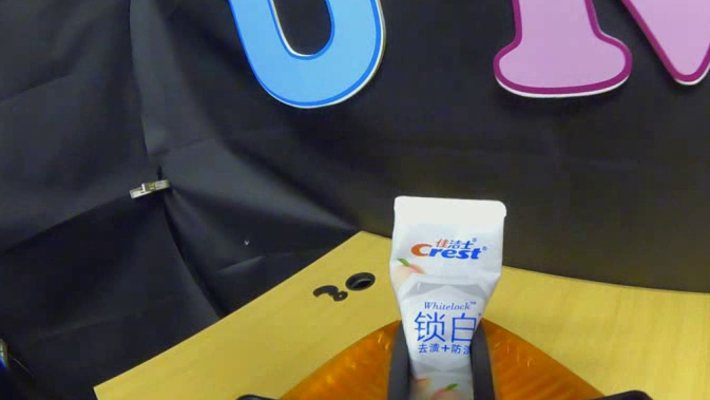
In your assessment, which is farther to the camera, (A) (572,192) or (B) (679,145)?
(A) (572,192)

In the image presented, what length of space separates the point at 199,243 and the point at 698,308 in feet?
3.580

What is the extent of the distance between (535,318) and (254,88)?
0.583 metres

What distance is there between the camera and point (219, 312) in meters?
0.977

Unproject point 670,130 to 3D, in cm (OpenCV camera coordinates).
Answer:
(25.8, -6.3, 18.7)

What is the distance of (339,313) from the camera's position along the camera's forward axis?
1.732 ft

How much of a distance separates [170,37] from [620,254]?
876 millimetres

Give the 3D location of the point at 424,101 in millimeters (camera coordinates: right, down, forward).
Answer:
(72, -120, 347)

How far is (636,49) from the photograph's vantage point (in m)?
0.167

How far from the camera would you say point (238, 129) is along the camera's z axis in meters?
0.628

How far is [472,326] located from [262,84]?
503mm

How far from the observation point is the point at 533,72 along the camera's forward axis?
24.2 cm

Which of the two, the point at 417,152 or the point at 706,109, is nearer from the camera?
the point at 706,109

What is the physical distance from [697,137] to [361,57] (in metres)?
0.357

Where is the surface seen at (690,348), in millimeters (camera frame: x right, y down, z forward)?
(365, 218, 210)

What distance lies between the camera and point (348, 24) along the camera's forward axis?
33.3cm

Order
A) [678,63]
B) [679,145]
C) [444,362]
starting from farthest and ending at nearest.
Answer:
[679,145] > [678,63] > [444,362]

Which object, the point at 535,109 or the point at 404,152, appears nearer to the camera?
the point at 535,109

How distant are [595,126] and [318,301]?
513 mm

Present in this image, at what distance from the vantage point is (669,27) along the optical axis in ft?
0.442

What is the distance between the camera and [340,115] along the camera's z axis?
0.451m

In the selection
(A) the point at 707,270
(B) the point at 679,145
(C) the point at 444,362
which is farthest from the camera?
(A) the point at 707,270

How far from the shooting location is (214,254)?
2.937 feet
